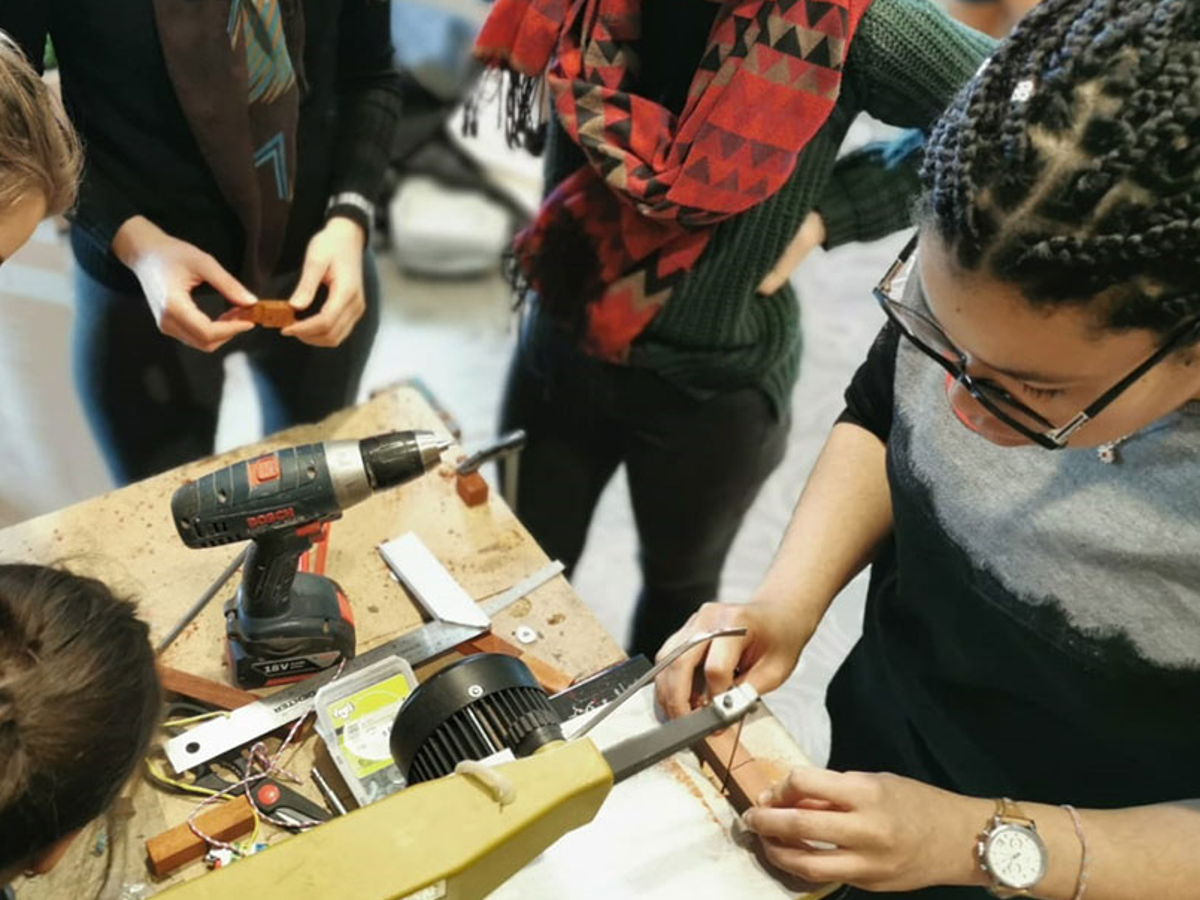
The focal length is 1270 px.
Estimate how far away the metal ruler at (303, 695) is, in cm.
123.3
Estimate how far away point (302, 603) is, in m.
1.200
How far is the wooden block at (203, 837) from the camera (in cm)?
114.1
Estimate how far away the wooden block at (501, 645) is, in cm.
130.6
